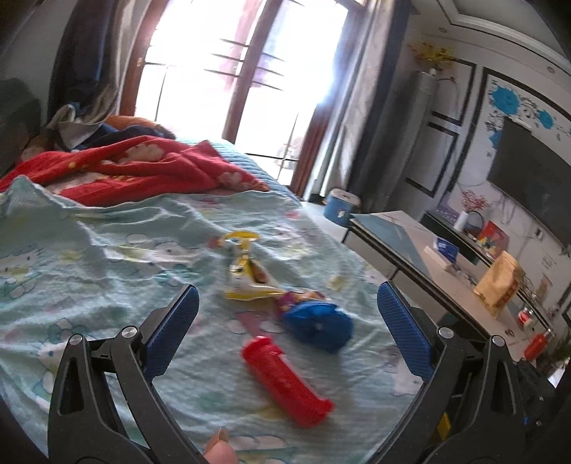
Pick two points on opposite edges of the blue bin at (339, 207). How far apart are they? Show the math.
Physical size ≈ 31.9 cm
Edge pixels: (333, 223), (347, 191)
Size in pixels = sqrt((347 - 333)^2 + (223 - 191)^2) = 35 px
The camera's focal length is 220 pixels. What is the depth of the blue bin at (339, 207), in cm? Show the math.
Distance = focal length * physical size / size in pixels = 220 * 31.9 / 35 = 200.5 cm
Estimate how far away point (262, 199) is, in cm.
46.9
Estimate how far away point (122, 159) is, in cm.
39.5
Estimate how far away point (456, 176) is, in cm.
178.0
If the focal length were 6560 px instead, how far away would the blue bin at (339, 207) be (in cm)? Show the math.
Distance = focal length * physical size / size in pixels = 6560 * 31.9 / 35 = 5979.0 cm
